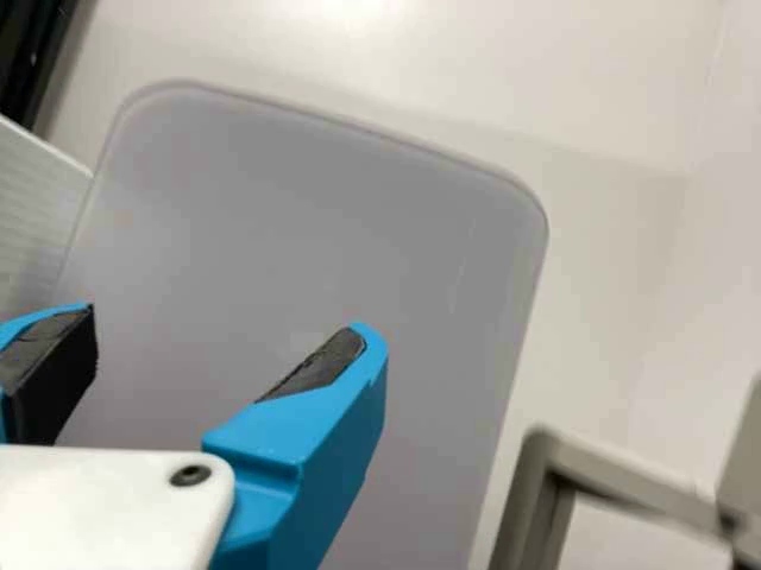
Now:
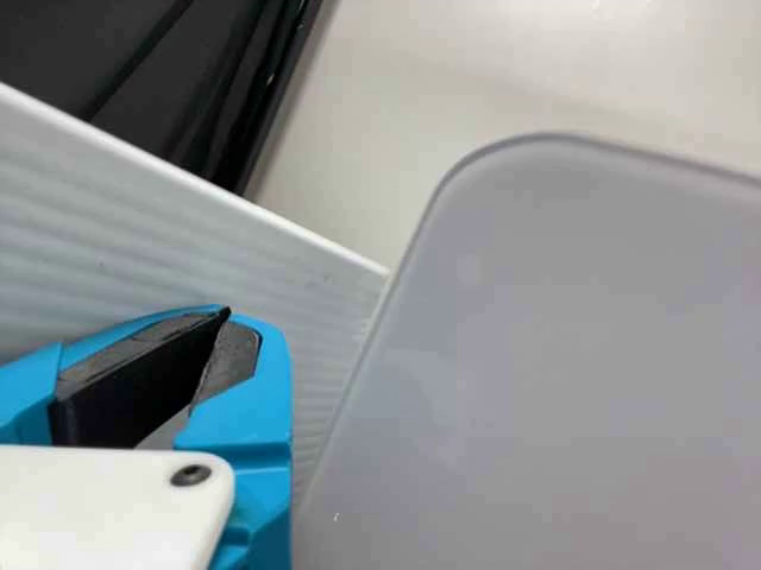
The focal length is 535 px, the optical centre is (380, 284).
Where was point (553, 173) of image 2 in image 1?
[188, 106]
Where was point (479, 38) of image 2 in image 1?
[236, 33]
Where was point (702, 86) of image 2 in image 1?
[413, 77]
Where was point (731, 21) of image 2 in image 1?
[431, 26]
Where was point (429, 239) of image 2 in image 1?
[115, 151]
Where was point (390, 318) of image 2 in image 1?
[93, 205]
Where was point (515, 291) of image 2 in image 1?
[172, 179]
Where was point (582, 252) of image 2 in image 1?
[208, 152]
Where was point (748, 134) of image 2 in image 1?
[447, 114]
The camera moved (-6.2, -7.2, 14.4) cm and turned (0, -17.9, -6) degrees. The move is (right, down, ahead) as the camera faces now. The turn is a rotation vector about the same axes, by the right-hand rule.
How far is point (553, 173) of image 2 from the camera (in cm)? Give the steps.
Match in image 1: (188, 106)
Lens distortion: small
Without the rotation = (188, 106) rotated by (0, 17.9, 6) degrees = (381, 106)
Parallax in x = 381 - 553 = -172 px
Pixels from centre = 381 - 380 = 1 px
Depth = (focal length * move right - pixels from centre * move ahead) / parallax = (535 * (-6.2) - 1 * 14.4) / (-172) = (-3317 - 14.4) / (-172) = -3331.4 / (-172) = 19.4 cm
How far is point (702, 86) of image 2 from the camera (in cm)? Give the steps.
Match in image 1: (413, 77)
Lens distortion: small
Without the rotation = (413, 77) rotated by (0, 17.9, 6) degrees = (614, 75)
Parallax in x = 614 - 702 = -88 px
Pixels from centre = 614 - 380 = 234 px
Depth = (focal length * move right - pixels from centre * move ahead) / parallax = (535 * (-6.2) - 234 * 14.4) / (-88) = (-3317 - 3369.6) / (-88) = -6686.6 / (-88) = 76.0 cm
